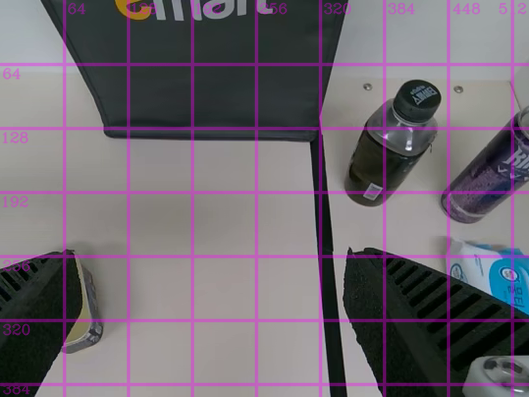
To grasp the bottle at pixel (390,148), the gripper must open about 2.7 inches.
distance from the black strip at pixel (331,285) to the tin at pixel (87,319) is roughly 10.9 inches
